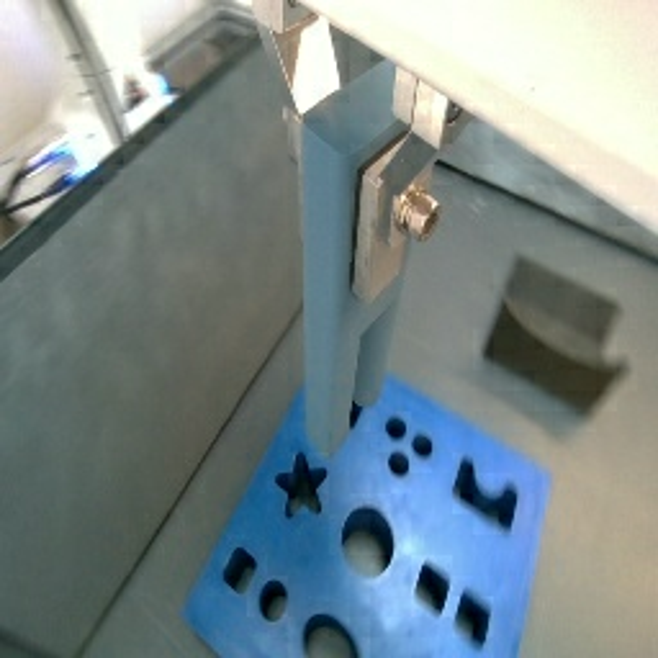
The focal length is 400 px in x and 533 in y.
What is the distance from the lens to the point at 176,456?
0.396m

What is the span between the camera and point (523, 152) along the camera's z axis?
575 mm

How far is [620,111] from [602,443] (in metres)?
0.445

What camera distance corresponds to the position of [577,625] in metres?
0.341

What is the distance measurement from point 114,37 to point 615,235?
0.673 m

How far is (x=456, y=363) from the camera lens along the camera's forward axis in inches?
18.28

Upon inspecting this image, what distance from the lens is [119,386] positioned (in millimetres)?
367

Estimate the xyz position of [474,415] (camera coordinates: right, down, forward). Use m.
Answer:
(0.165, 0.068, 0.434)

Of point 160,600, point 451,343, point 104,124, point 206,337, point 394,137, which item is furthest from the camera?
point 104,124

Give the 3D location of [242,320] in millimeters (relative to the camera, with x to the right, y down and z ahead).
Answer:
(-87, -10, 448)

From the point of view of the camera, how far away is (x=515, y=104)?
0.070 m

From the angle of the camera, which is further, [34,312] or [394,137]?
[34,312]

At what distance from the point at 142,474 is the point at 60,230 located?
0.179 meters

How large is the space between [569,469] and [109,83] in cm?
61.5

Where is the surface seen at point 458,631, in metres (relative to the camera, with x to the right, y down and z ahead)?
(0.105, 0.172, 0.306)

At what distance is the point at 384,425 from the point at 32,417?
0.980 feet

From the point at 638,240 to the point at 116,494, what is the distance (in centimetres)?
65.9

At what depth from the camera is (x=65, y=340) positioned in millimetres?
342

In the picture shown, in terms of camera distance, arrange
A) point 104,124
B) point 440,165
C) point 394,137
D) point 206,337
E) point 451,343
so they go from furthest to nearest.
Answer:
point 440,165, point 104,124, point 451,343, point 206,337, point 394,137

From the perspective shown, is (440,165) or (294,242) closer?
(294,242)

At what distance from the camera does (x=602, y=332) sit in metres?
0.460

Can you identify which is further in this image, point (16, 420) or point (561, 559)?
point (561, 559)

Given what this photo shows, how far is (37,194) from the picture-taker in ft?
1.873
